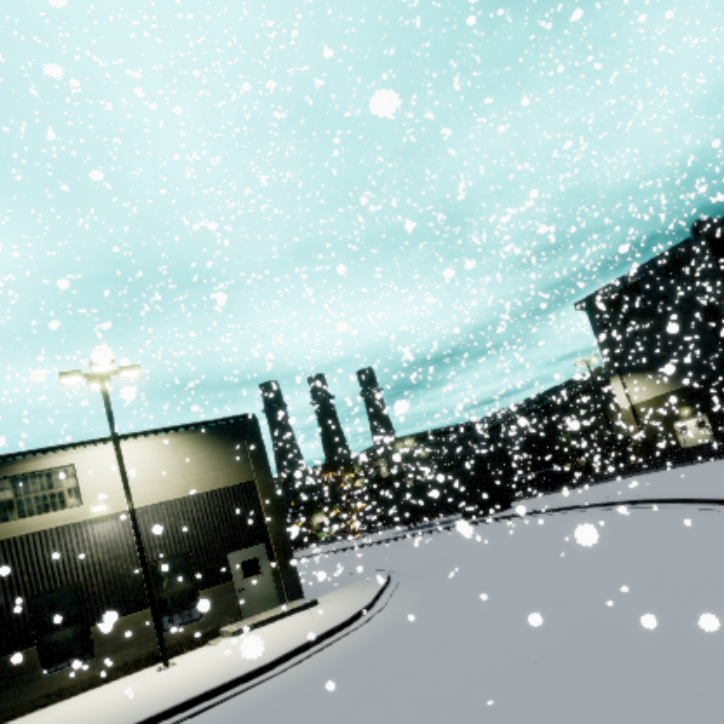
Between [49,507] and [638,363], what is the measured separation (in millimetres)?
45328

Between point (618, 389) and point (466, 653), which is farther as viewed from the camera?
point (618, 389)

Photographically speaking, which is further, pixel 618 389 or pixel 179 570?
pixel 618 389

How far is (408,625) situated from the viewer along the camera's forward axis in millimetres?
13274

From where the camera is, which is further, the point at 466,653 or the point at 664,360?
the point at 664,360

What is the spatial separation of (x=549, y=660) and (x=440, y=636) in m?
3.83

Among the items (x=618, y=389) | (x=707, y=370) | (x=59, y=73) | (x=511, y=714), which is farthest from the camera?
(x=618, y=389)

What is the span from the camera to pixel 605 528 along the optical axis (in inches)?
730

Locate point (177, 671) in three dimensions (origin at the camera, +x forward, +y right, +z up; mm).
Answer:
(15359, -5184, -8838)

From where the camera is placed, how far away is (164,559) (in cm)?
2003

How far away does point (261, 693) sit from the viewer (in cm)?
1132

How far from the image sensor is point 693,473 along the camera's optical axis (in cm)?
2472

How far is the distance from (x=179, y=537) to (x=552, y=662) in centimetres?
1584

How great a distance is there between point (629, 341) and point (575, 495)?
2211 centimetres

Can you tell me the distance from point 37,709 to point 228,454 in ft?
32.8

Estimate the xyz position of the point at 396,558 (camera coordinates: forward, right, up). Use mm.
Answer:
(30161, 2000, -11180)

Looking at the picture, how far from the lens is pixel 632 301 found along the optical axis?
47588mm

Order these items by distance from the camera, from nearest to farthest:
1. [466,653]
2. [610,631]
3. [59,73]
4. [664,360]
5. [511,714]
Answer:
[59,73] < [511,714] < [610,631] < [466,653] < [664,360]

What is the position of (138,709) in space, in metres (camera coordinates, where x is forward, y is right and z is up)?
(12.09, -4.98, -7.82)

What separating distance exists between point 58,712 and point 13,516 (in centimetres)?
684

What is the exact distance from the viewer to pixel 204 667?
14717 millimetres

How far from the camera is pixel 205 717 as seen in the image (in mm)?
10775

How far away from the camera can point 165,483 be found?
20.9 m
